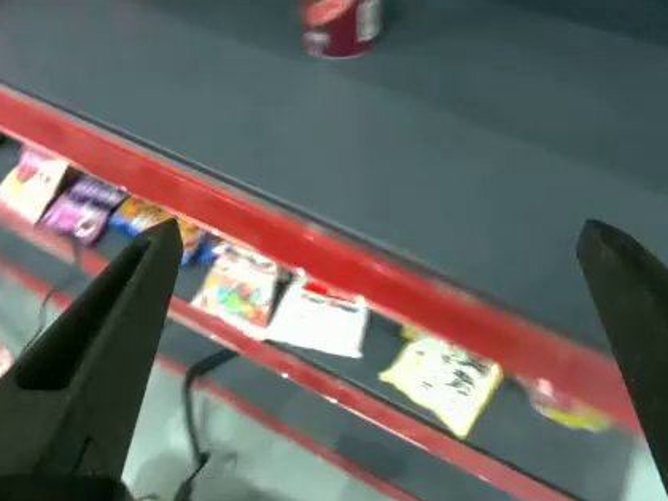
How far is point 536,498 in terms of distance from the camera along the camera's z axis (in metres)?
0.68

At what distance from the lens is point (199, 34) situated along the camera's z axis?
47.0 centimetres

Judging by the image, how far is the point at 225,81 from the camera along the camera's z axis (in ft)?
1.44

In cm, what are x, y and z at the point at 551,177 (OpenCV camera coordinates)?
(15.6, -5.2, 37.7)

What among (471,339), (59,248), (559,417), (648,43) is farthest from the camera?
(59,248)

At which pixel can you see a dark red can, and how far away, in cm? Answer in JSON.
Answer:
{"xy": [342, 7], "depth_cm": 39.5}

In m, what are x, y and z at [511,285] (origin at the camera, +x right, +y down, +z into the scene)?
(0.113, 0.022, 0.332)

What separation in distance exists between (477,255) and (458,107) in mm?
136

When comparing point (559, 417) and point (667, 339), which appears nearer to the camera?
point (667, 339)

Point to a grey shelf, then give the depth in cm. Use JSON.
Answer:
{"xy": [498, 145], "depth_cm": 39.4}

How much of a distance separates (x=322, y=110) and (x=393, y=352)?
427 millimetres

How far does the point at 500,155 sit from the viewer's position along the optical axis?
1.277 ft

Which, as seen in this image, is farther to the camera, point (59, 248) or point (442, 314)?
point (59, 248)

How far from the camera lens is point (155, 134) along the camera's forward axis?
40.9 cm

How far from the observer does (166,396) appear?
1.25 m

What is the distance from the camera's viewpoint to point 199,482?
1163 mm

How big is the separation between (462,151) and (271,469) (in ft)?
3.20

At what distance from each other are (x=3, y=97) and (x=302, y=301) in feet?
1.45

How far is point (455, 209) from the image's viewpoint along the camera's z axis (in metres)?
0.36
